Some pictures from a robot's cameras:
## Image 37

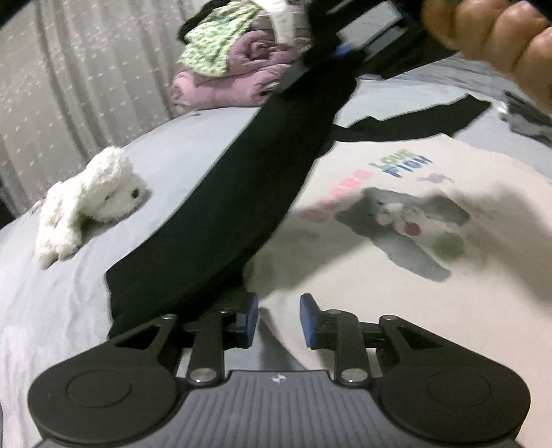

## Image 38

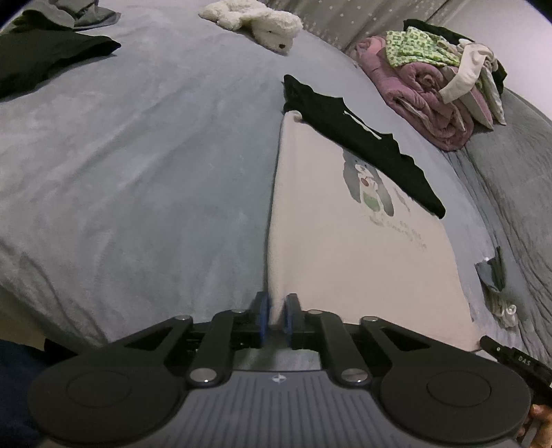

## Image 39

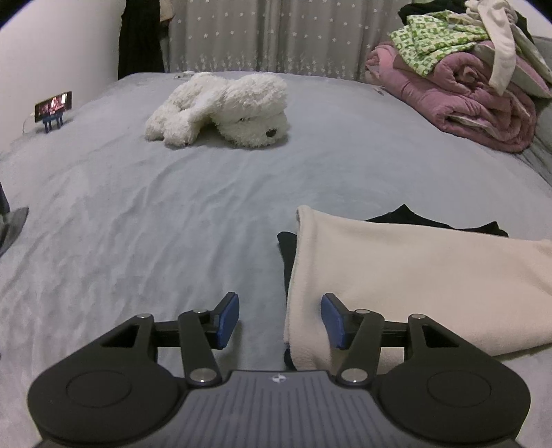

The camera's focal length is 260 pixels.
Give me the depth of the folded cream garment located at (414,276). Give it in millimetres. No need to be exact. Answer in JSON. {"result_mm": 182}
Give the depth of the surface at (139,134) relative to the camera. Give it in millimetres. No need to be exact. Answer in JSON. {"result_mm": 429}
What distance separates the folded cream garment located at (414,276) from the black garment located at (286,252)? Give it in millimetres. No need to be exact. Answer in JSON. {"result_mm": 111}
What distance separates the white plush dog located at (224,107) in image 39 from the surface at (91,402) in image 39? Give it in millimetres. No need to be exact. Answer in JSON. {"result_mm": 391}
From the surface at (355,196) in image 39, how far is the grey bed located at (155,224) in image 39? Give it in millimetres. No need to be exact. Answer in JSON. {"result_mm": 233}
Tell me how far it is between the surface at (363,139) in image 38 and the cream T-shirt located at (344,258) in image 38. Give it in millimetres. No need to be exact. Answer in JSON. {"result_mm": 284}
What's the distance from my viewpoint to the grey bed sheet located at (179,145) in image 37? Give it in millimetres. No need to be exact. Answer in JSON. {"result_mm": 660}
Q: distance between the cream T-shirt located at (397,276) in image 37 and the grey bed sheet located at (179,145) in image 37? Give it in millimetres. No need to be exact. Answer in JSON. {"result_mm": 677}
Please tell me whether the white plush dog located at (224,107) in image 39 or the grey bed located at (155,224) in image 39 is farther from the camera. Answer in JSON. {"result": "white plush dog"}
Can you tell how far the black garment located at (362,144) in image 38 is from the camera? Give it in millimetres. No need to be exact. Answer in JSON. {"result_mm": 391}
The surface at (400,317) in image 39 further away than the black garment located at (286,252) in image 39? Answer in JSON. {"result": false}
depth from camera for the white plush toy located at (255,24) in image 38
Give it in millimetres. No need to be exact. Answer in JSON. {"result_mm": 477}
